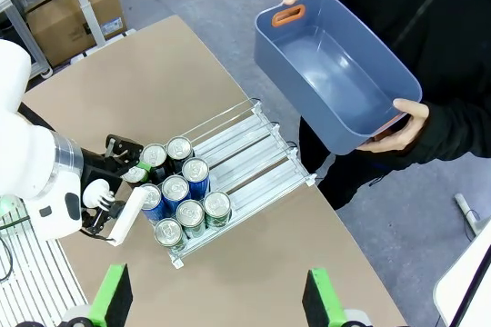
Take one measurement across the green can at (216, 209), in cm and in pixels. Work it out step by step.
Real size ≈ 4.6 cm
Opposite edges: (204, 211), (230, 208)
Size in pixels = sqrt((230 - 204)^2 + (211 - 208)^2) = 26 px
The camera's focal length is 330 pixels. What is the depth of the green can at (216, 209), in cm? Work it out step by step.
Distance from the camera = focal length * real size / size in pixels = 330 * 4.6 / 26 = 58.4 cm
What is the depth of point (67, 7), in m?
1.656
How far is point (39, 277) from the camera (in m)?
0.819
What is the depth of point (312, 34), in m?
0.599
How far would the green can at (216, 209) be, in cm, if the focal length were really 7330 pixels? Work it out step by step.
Distance from the camera = focal length * real size / size in pixels = 7330 * 4.6 / 26 = 1296.8 cm
